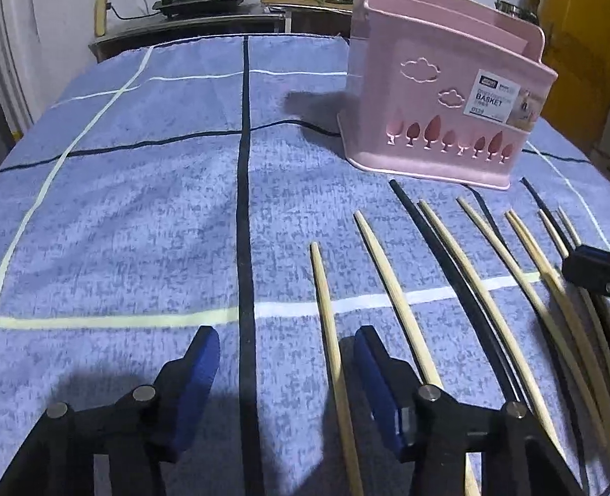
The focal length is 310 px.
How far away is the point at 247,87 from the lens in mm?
288

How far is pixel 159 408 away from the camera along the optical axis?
0.219ft

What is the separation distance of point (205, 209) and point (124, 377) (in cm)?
9.9

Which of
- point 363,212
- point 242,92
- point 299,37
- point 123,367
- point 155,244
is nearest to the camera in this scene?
point 123,367

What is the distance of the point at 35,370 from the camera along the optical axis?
9.6 centimetres

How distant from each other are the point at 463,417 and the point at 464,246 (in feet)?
0.40

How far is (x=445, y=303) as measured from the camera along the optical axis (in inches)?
5.65

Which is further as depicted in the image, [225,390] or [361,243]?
[361,243]

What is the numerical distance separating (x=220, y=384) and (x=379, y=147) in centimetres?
17.3

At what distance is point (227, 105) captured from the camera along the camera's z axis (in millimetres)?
256

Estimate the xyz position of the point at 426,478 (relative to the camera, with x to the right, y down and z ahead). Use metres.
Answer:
(0.026, 0.047, 0.047)

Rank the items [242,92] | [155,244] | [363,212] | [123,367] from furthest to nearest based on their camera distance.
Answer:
[242,92] > [363,212] > [155,244] > [123,367]

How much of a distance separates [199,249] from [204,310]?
3.5 cm

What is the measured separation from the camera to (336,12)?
83.3 centimetres

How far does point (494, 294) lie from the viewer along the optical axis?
14.8 centimetres

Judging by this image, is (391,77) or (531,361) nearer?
(531,361)

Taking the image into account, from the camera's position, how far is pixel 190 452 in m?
0.09

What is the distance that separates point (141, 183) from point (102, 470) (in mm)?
165

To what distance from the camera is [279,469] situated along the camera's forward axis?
9.1 centimetres

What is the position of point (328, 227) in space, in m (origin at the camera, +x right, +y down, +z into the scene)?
(0.013, -0.011, 0.167)

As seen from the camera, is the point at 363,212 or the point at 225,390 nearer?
the point at 225,390

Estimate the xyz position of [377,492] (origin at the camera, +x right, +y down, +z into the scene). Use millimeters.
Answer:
(29, 90, 87)

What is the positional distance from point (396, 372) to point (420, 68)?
164 mm
